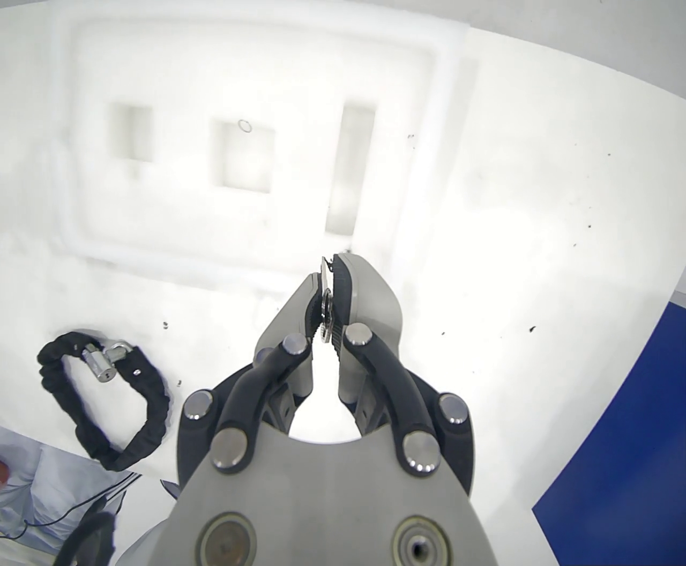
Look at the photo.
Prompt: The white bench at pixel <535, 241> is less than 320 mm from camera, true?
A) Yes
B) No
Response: A)

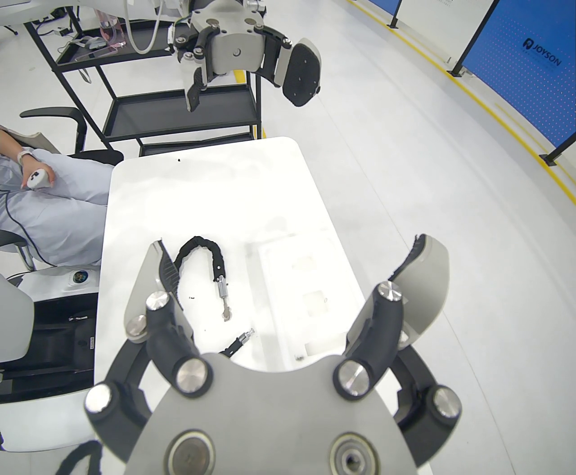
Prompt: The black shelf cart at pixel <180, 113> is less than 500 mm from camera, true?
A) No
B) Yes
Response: A)

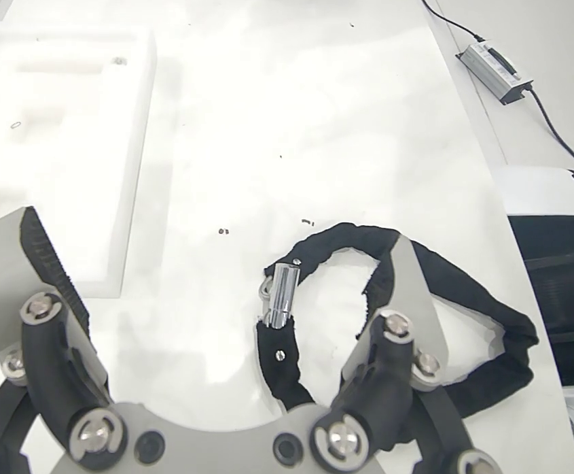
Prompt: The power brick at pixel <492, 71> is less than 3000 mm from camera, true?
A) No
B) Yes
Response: B)

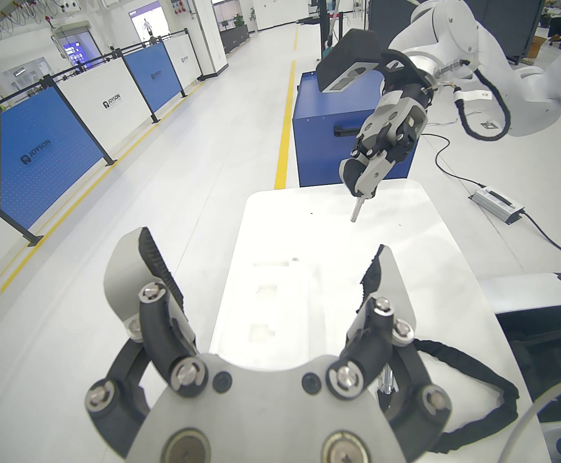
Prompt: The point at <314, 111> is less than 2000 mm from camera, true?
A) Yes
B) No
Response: A)

